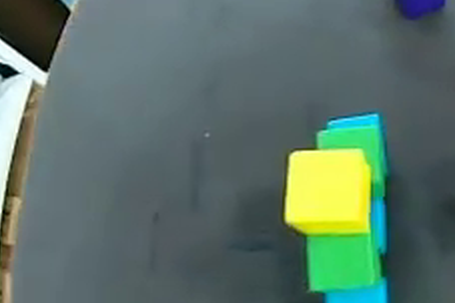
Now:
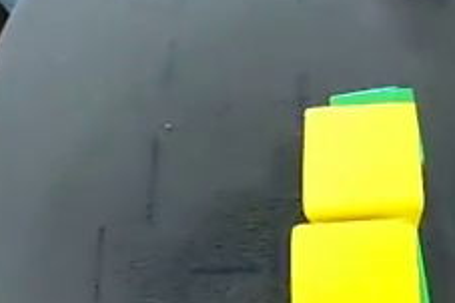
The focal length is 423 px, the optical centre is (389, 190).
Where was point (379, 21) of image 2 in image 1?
[376, 48]
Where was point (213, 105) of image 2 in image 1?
[242, 118]
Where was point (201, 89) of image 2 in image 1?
[232, 104]
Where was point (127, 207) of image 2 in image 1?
[174, 196]
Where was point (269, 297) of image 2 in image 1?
[279, 268]
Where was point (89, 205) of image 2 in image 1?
[144, 194]
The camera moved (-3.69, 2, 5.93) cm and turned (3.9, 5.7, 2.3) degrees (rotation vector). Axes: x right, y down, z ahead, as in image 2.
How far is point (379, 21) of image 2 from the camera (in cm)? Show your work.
Same point in image 1: (376, 48)
Lens distortion: too large to triangulate
Estimated depth ≈ 23.8 cm
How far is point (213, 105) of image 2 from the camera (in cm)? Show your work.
Same point in image 1: (242, 118)
Lens distortion: too large to triangulate
Estimated depth ≈ 21.9 cm
